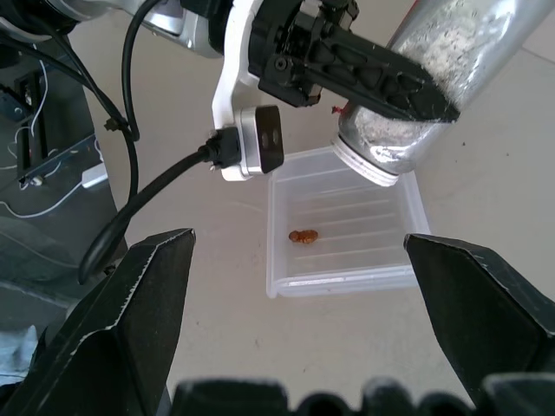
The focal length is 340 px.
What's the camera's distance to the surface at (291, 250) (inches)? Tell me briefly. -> Maybe 10 in.
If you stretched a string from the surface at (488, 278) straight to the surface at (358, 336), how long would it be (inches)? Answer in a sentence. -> It comes to 7 in.
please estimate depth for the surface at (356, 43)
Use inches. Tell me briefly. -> Estimated at 6 in.
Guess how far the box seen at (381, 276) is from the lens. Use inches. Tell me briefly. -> Around 9 in.
